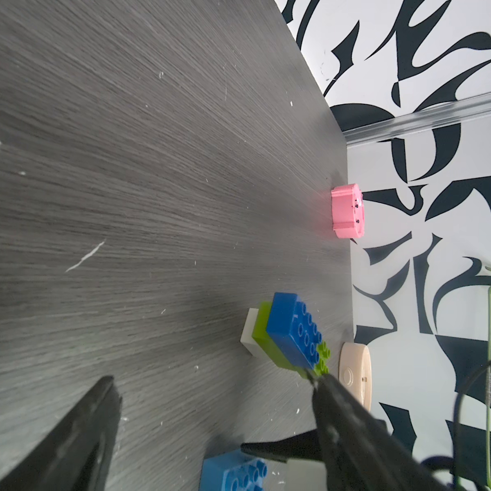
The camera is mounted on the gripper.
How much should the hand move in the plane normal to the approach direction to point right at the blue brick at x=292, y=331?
Move the gripper 5.8 centimeters right and 5.8 centimeters down.
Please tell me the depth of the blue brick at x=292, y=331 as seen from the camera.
I'd estimate 19.7 centimeters.
